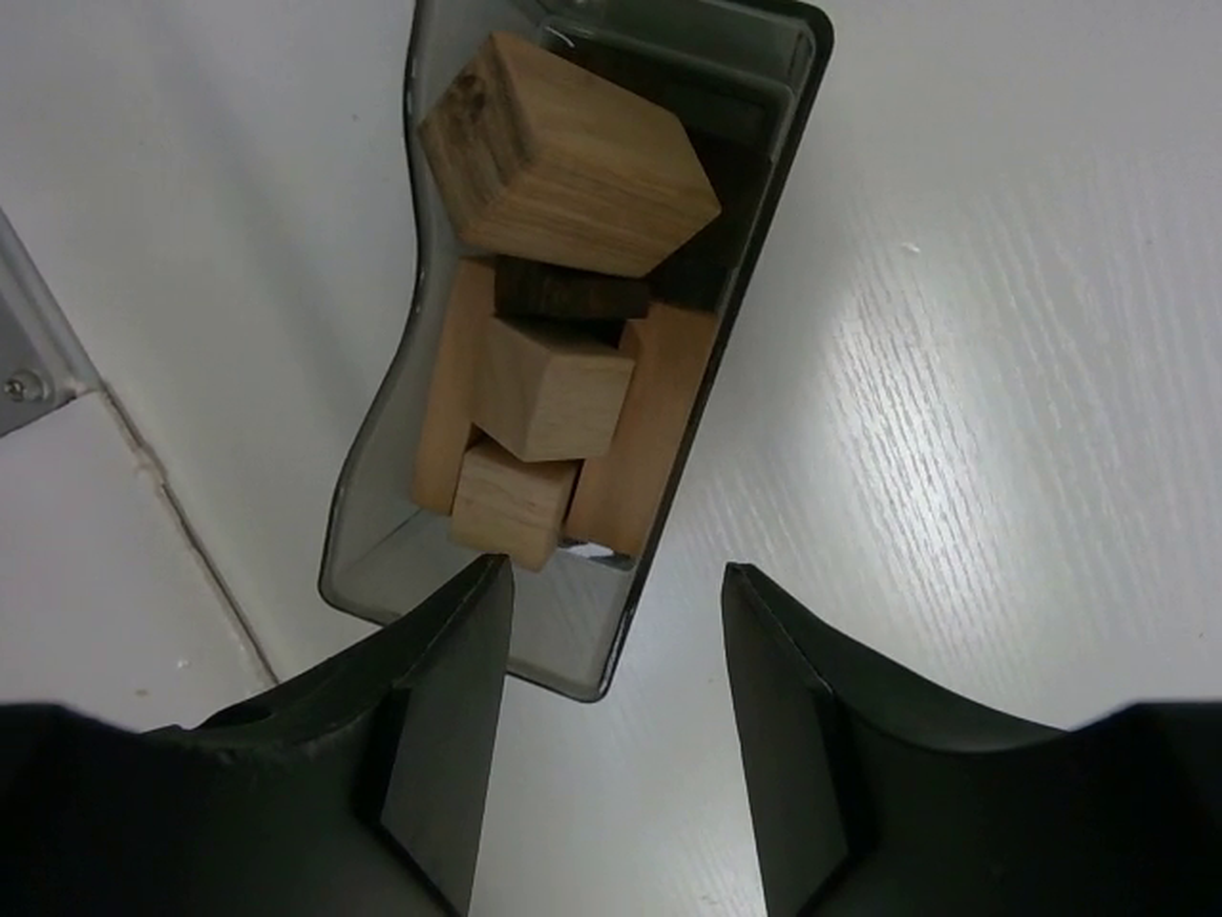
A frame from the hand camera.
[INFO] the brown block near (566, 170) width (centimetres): 4.2
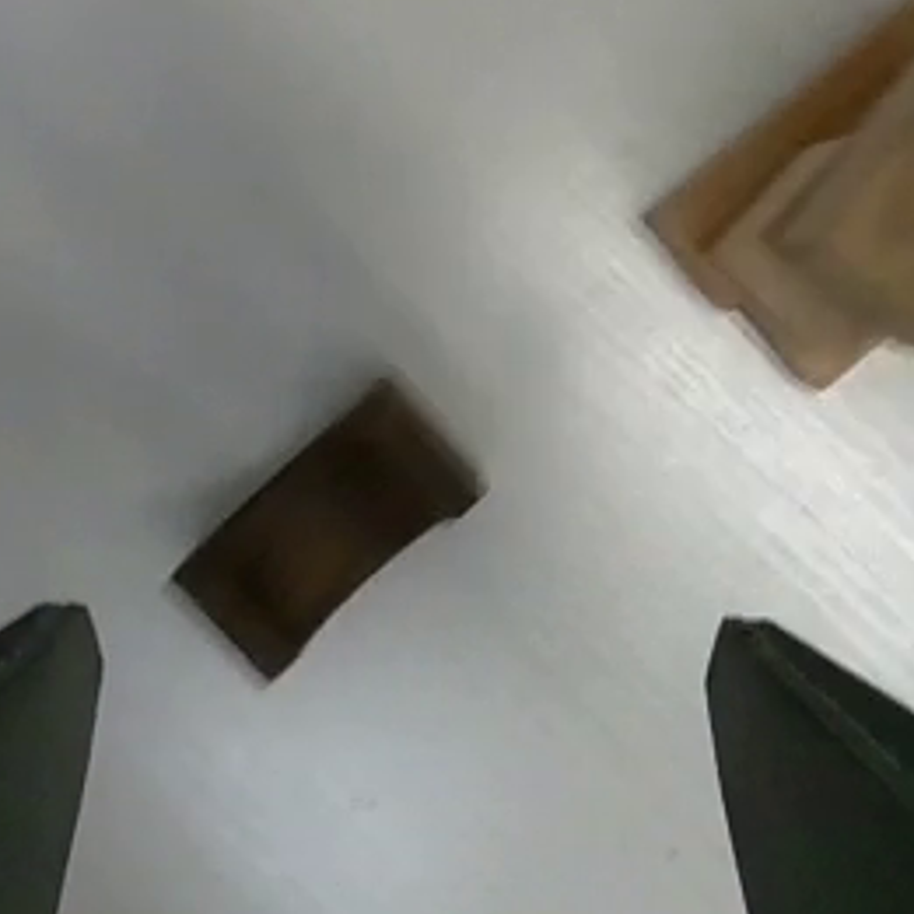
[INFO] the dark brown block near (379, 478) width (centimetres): 2.8
